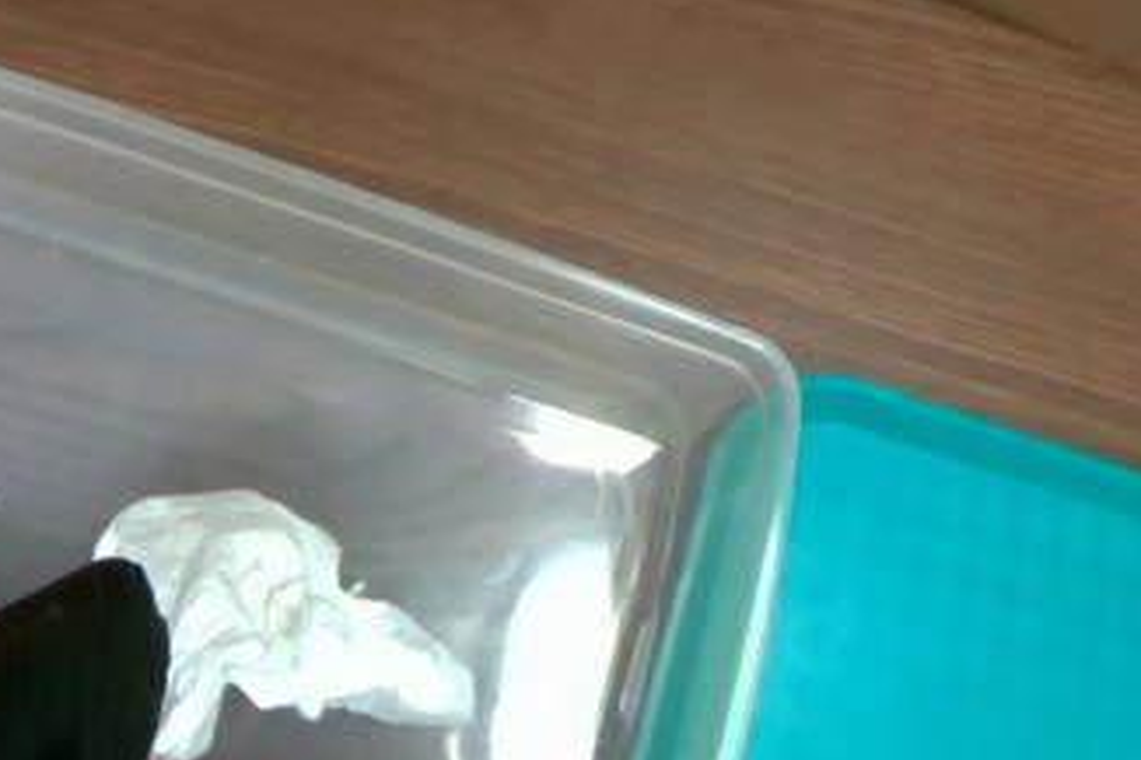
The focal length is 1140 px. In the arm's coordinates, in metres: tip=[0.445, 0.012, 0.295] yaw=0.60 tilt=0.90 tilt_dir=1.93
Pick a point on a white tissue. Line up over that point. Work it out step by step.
White tissue: at (313, 646)
Where the gripper would land: (441, 688)
Gap right in the picture ≈ -0.038 m
Gap up in the picture ≈ 0.010 m
Picture right, in the arm's axes = (cos(yaw), sin(yaw)) = (cos(0.60), sin(0.60)) = (0.825, 0.565)
Picture up, in the arm's axes = (-sin(yaw), cos(yaw)) = (-0.565, 0.825)
Move = gap right × picture right + gap up × picture up = -0.038 × (0.825, 0.565) + 0.010 × (-0.565, 0.825) = (-0.037, -0.013) m
Target = tip + move = (0.445, 0.012) + (-0.037, -0.013) = (0.408, -0.001) m
Distance to move = √((-0.037)² + (-0.013)²) = 0.039 m
Lined up before moving (within 0.02 m)? 0.039 ≥ 0.02, so no
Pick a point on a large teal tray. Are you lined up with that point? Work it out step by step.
Large teal tray: at (1023, 586)
Where the gripper would land: (441, 688)
Gap right in the picture ≈ 0.213 m
Gap up in the picture ≈ 0.038 m
Picture right, in the arm's axes = (cos(yaw), sin(yaw)) = (cos(0.60), sin(0.60)) = (0.825, 0.565)
Picture up, in the arm's axes = (-sin(yaw), cos(yaw)) = (-0.565, 0.825)
Move = gap right × picture right + gap up × picture up = 0.213 × (0.825, 0.565) + 0.038 × (-0.565, 0.825) = (0.154, 0.152) m
Target = tip + move = (0.445, 0.012) + (0.154, 0.152) = (0.599, 0.164) m
Distance to move = √(0.154² + 0.152²) = 0.216 m
Lined up (within 0.02 m)? 0.216 ≥ 0.02, so no
